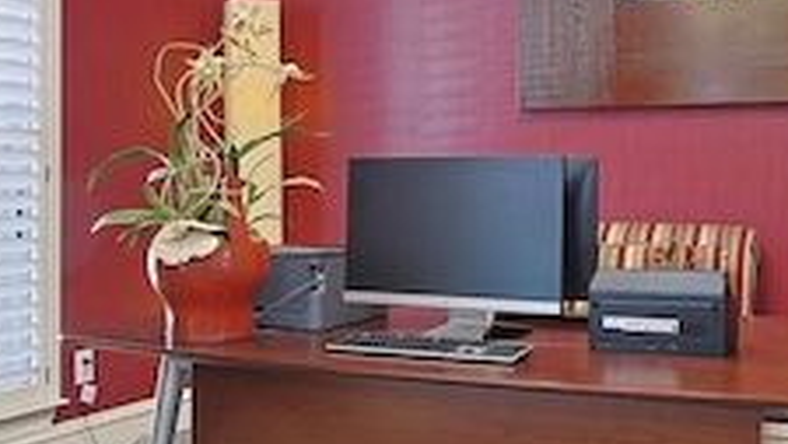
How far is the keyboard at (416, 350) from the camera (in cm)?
206.6
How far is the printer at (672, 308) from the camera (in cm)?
203.1
